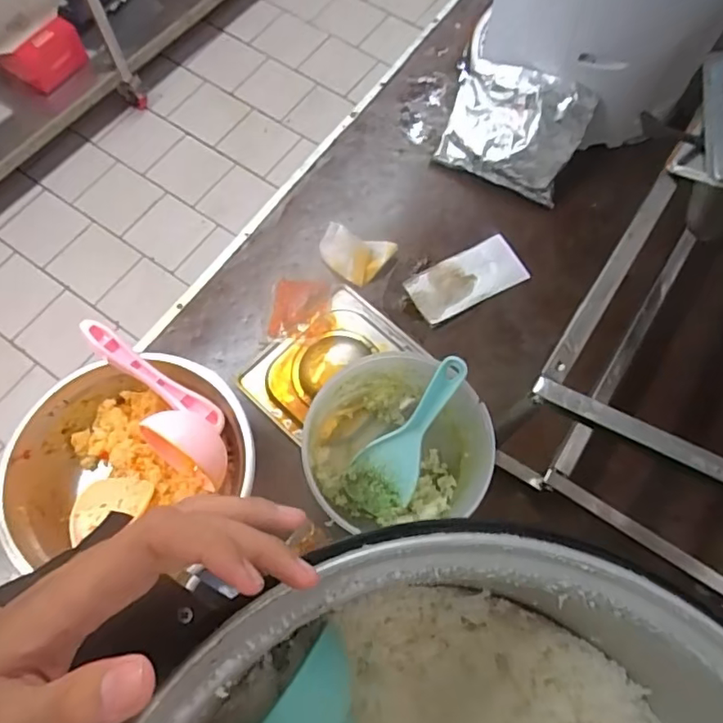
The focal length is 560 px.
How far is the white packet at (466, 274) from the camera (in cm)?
68.3
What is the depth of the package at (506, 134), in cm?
70.0
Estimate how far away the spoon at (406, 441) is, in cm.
54.9
